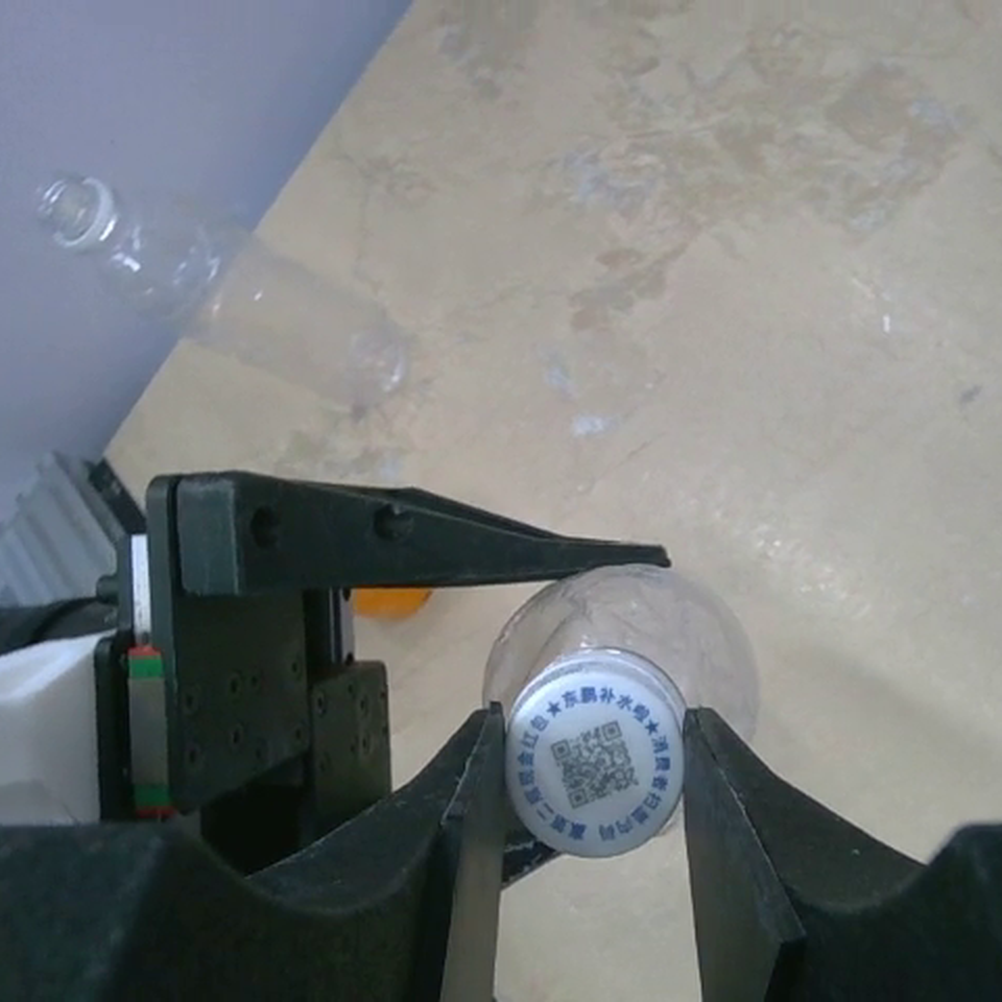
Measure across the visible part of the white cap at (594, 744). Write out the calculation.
Physical size ~ 3.1 cm
Edge pixels: (594, 650), (594, 856)
Size in pixels = 856 - 650 = 206 px
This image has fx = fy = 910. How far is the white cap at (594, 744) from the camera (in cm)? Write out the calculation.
Distance = focal length * physical size / size in pixels = 910 * 3.1 / 206 = 13.7 cm
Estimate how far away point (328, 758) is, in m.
0.215
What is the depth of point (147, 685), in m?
0.163
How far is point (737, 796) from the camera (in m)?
0.098
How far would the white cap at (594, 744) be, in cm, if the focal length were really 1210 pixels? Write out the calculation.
Distance = focal length * physical size / size in pixels = 1210 * 3.1 / 206 = 18.2 cm
